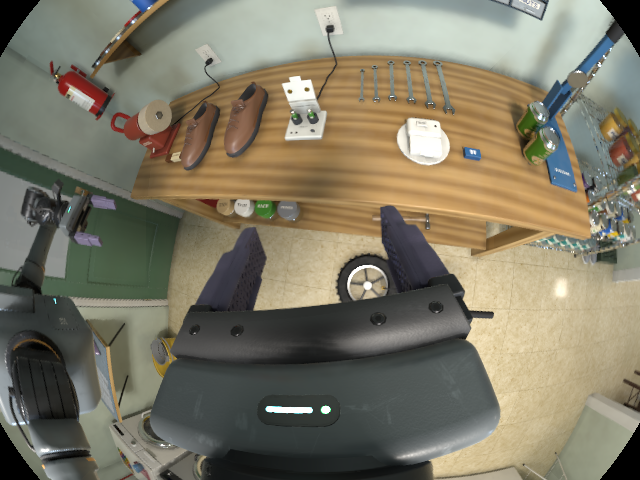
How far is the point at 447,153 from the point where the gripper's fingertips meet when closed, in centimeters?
48.2

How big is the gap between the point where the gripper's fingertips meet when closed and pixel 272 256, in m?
1.388

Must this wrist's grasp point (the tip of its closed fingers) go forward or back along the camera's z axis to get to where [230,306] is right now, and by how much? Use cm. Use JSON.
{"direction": "back", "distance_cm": 5.5}

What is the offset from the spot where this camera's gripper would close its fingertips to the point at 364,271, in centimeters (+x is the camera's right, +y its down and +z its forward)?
(26.3, 19.0, 113.1)

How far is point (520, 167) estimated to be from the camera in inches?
15.77

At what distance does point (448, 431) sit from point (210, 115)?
2.946 ft

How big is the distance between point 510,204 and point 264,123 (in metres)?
0.737

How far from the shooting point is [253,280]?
13.2 cm

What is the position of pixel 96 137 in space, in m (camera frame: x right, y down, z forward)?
(-1.516, -0.695, 0.835)

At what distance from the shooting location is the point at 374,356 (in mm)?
51

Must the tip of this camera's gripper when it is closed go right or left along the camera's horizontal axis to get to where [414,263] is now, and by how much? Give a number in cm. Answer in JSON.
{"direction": "right", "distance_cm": 4.1}

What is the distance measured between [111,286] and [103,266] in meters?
0.172

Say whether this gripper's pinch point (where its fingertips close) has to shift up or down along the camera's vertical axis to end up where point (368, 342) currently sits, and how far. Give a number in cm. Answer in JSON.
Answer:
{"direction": "down", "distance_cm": 3.1}

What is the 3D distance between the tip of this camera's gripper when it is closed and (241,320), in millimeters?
96

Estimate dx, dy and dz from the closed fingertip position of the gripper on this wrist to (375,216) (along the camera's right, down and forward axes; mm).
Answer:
(288, -117, 968)

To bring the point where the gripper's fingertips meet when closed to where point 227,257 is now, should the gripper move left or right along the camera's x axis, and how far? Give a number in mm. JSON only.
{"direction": "left", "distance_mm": 53}

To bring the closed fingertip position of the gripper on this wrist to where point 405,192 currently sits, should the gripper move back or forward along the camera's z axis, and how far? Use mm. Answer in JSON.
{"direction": "forward", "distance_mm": 322}

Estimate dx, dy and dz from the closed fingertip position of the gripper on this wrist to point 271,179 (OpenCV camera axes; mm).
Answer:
(-130, -158, 419)

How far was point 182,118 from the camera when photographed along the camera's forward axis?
781mm

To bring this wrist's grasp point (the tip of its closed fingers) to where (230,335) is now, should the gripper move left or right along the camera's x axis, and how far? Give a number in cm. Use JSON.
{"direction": "left", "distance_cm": 2.8}
